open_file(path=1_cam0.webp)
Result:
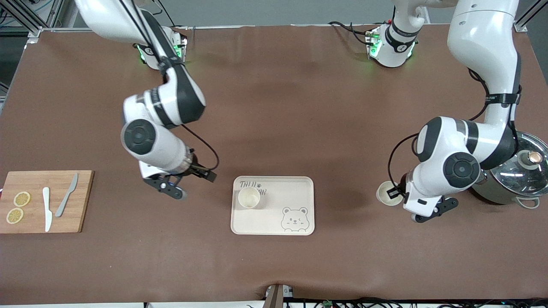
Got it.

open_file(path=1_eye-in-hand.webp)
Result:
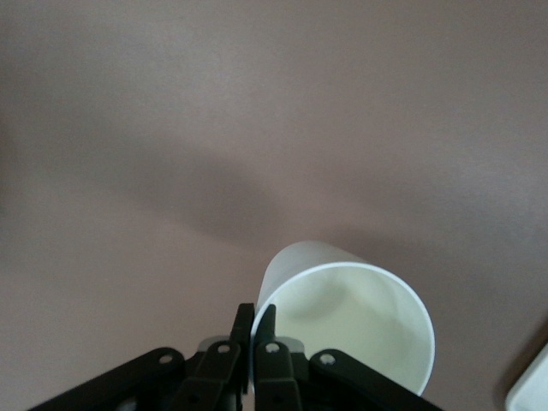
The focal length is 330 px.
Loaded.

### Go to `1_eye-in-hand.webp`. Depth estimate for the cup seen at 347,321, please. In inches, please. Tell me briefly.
Roughly 8.1in from the viewpoint.

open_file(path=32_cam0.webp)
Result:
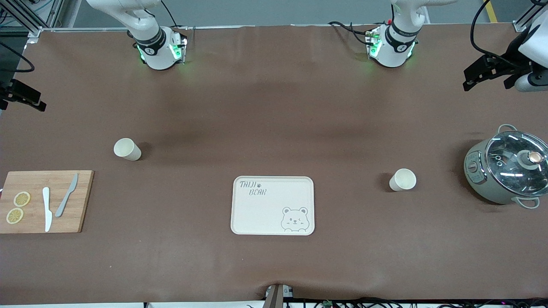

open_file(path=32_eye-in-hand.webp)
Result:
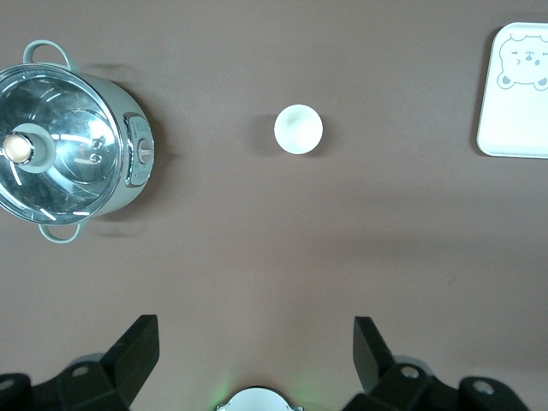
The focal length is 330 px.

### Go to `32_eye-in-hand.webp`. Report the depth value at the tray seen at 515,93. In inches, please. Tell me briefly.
22.9in or so.

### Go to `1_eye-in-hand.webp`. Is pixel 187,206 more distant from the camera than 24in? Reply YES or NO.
NO

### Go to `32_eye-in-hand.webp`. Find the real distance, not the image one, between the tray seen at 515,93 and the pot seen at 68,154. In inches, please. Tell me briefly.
31.1in or so.

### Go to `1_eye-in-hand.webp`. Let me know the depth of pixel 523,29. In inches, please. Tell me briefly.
10.1in, roughly.

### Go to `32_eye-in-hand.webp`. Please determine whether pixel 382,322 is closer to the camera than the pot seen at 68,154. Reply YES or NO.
NO

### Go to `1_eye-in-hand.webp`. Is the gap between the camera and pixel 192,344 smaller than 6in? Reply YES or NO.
NO

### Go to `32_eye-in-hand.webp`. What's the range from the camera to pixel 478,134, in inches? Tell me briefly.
Roughly 23.2in.

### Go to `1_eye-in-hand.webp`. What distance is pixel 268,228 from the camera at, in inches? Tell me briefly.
12.3in from the camera.

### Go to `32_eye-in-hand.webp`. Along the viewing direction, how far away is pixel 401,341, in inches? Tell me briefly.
26.9in, roughly.

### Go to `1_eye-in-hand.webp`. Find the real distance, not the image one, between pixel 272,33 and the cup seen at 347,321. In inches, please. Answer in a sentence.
That's roughly 9.1in.

